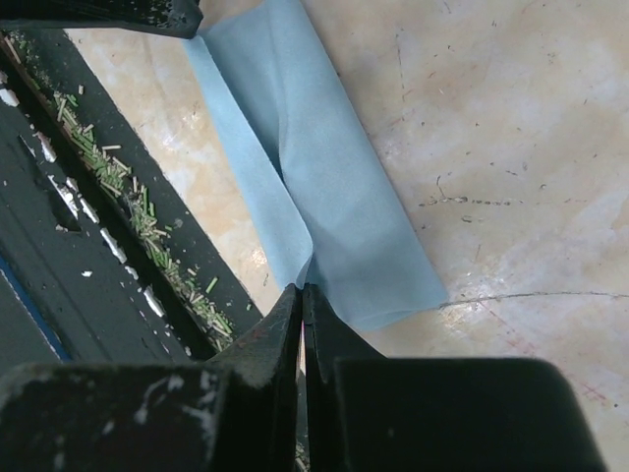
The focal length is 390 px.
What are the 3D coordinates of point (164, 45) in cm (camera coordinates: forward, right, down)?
(16.7, -6.6, -8.5)

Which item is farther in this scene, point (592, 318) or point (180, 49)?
point (180, 49)

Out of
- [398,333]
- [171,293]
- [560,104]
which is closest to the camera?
[560,104]

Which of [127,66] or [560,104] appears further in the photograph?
[127,66]

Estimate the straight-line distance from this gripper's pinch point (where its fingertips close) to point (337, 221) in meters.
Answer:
0.030

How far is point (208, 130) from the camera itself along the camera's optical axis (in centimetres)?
16.7

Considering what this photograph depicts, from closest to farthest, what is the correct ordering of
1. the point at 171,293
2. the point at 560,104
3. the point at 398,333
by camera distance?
the point at 560,104 → the point at 398,333 → the point at 171,293

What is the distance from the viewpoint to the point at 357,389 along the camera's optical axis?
0.033 meters

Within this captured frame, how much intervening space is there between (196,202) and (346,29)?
0.095 meters

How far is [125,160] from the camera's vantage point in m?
0.199

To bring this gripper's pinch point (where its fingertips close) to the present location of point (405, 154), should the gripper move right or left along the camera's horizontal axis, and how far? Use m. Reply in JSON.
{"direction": "right", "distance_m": 0.039}

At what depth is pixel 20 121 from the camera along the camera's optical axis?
0.621 ft

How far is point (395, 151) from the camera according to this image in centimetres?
14.9

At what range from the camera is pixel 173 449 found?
29mm

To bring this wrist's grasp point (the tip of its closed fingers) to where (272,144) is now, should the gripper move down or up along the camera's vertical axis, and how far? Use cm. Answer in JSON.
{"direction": "up", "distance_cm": 5.9}

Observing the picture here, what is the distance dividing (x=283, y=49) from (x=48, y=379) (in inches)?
5.73

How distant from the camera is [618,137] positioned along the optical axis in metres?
0.130

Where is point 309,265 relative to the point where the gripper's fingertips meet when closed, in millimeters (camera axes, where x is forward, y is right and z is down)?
(7, 2, -10)

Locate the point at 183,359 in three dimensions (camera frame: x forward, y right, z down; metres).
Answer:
(0.182, -0.062, 0.057)

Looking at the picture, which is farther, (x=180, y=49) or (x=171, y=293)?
(x=171, y=293)

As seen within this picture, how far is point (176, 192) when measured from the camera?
0.634 ft

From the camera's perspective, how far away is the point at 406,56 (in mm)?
143

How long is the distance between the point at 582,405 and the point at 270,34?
186 millimetres

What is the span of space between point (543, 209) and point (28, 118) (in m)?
0.236

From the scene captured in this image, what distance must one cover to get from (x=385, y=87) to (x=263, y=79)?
49 mm

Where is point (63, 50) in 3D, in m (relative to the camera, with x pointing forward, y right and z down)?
(0.199, -0.132, -0.099)

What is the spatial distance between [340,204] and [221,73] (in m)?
0.074
